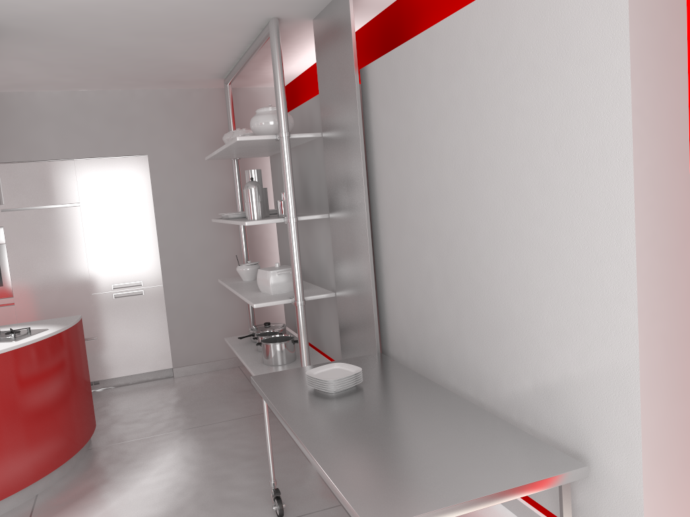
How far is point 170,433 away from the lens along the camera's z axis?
414cm

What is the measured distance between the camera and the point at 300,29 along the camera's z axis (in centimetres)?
376

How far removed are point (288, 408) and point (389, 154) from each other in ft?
4.30

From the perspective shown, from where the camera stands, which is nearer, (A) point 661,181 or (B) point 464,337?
(A) point 661,181

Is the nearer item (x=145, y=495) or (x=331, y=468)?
(x=331, y=468)

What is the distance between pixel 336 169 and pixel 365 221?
19.1 inches

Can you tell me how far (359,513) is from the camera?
164cm

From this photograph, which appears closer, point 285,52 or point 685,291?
point 685,291

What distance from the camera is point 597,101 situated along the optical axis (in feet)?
5.44

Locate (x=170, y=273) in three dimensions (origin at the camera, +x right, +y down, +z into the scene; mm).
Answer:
(-1581, 138, 5425)

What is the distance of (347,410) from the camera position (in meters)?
2.42

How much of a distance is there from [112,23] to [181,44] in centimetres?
59

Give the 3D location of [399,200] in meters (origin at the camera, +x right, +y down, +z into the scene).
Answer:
(0.27, -0.28, 2.91)

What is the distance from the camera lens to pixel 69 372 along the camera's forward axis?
369cm

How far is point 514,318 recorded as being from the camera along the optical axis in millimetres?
2139

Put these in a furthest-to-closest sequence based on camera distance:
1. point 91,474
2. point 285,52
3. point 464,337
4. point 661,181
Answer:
point 285,52 > point 91,474 > point 464,337 > point 661,181

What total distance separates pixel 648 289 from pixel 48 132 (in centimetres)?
486

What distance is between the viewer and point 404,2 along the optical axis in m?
3.26

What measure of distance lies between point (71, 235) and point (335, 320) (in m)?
2.58

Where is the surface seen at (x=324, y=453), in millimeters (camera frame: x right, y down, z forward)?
(-70, 664, 2034)

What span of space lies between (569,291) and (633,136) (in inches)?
20.3

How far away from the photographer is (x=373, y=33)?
3.67 meters

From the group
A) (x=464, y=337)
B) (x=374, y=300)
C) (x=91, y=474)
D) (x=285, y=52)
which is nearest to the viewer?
(x=464, y=337)
